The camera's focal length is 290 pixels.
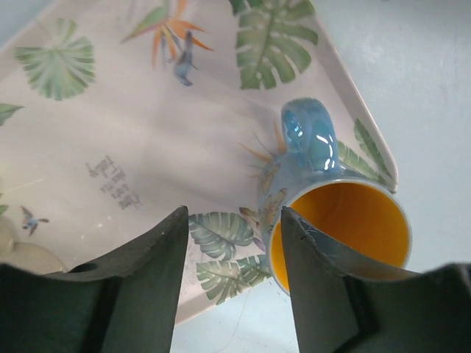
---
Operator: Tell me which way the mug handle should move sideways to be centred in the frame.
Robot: Left
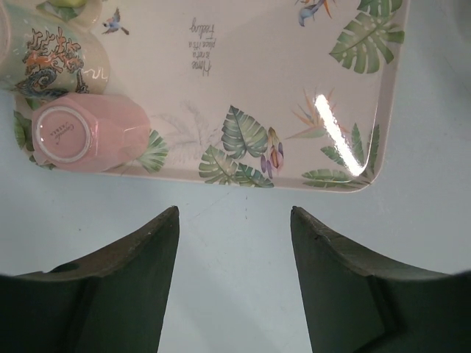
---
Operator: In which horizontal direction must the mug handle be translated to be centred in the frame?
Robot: Right
